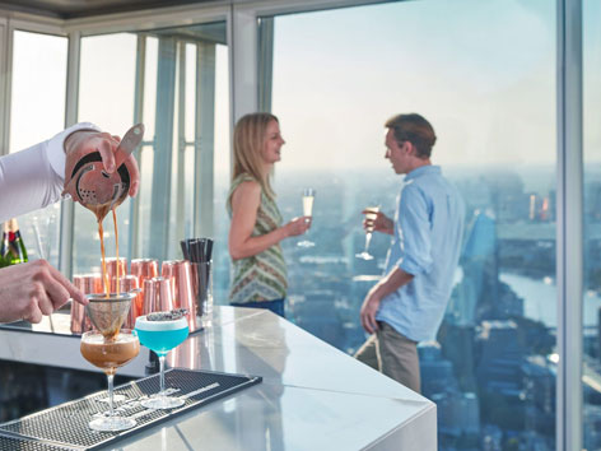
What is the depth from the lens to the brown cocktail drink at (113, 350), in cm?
160.2
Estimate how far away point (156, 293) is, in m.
2.38
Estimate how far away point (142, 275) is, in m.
2.52
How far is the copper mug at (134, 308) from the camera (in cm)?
241.4
